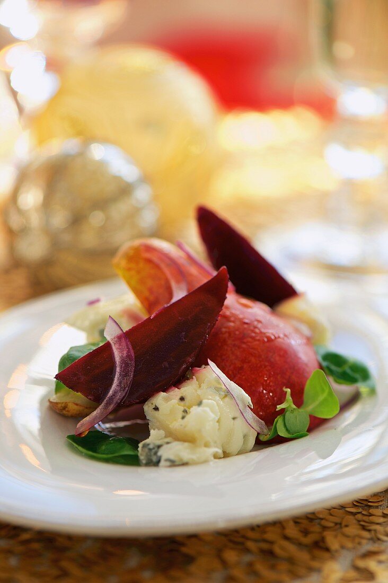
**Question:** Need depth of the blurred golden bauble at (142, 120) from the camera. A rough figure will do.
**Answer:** 64 centimetres

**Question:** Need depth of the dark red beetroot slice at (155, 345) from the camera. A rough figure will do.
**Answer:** 37 centimetres

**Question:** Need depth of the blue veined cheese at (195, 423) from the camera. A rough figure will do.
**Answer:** 35 centimetres

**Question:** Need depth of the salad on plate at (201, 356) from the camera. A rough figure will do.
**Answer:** 40 centimetres

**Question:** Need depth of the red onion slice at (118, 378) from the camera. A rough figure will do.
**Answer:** 37 centimetres

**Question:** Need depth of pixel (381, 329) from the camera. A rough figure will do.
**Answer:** 46 centimetres

